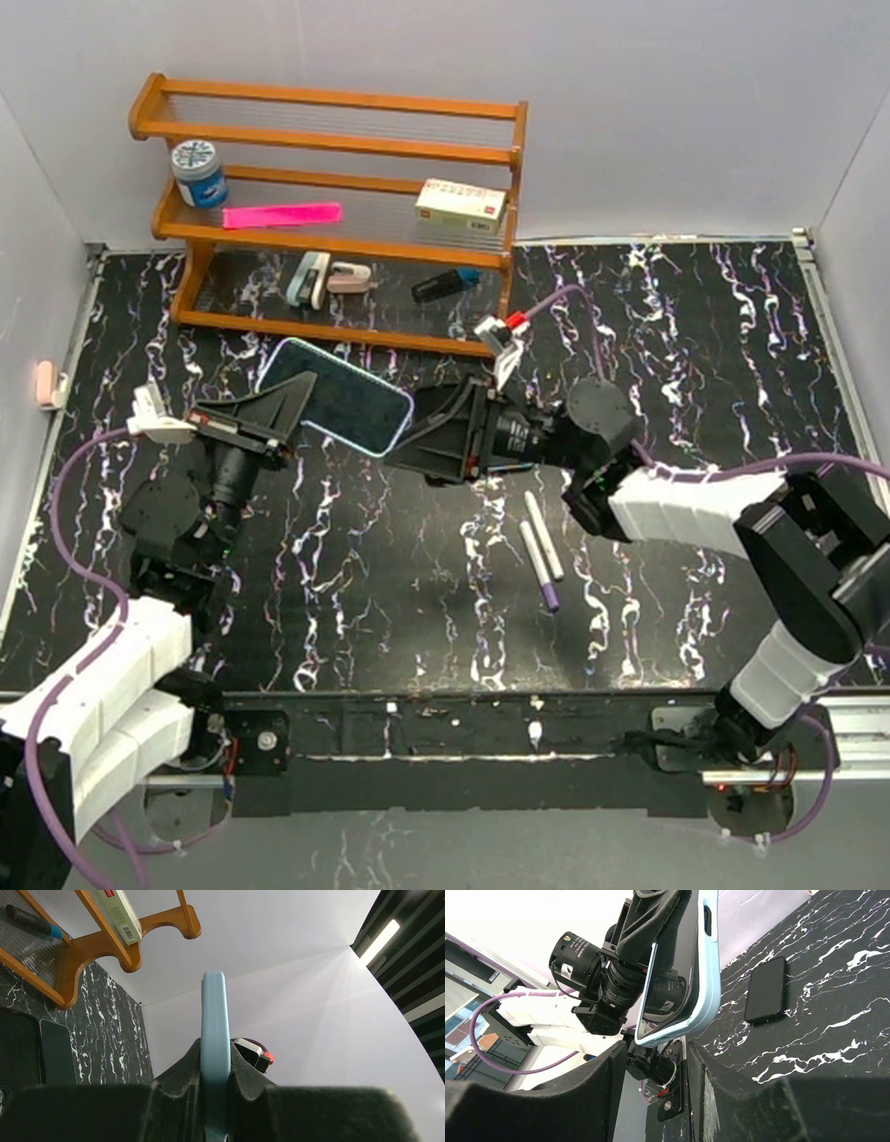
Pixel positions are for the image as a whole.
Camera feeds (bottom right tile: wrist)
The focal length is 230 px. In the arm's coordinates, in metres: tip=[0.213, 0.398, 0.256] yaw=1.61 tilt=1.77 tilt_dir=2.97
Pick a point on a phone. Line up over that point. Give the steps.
Phone: pixel (681, 990)
Spot straight below the gripper: (655, 1045)
Gap right in the picture ≈ 0.044 m
Gap up in the picture ≈ -0.017 m (as if seen from straight overhead; perspective puts the point's pixel above the landing spot)
Picture right, in the arm's axes = (cos(yaw), sin(yaw)) = (cos(1.61), sin(1.61)) = (-0.039, 0.999)
Picture up, in the arm's axes = (-sin(yaw), cos(yaw)) = (-0.999, -0.039)
Move = gap right · picture right + gap up · picture up = 0.044 · (-0.039, 0.999) + (-0.017) · (-0.999, -0.039) = (0.015, 0.045) m
New position = tip + move = (0.213, 0.398) + (0.015, 0.045) = (0.228, 0.443) m
Distance to move = √(0.015² + 0.045²) = 0.047 m
Already lined up (within 0.02 m)? 0.047 ≥ 0.02, so no
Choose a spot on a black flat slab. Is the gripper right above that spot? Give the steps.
Black flat slab: pixel (765, 990)
Spot straight below the gripper: (655, 1045)
Gap right in the picture ≈ 0.072 m
Gap up in the picture ≈ 0.279 m
Picture right, in the arm's axes = (cos(yaw), sin(yaw)) = (cos(1.61), sin(1.61)) = (-0.039, 0.999)
Picture up, in the arm's axes = (-sin(yaw), cos(yaw)) = (-0.999, -0.039)
Move = gap right · picture right + gap up · picture up = 0.072 · (-0.039, 0.999) + 0.279 · (-0.999, -0.039) = (-0.282, 0.061) m
New position = tip + move = (0.213, 0.398) + (-0.282, 0.061) = (-0.069, 0.459) m
Distance to move = √((-0.282)² + 0.061²) = 0.289 m
Lined up (within 0.02 m)? 0.289 ≥ 0.02, so no
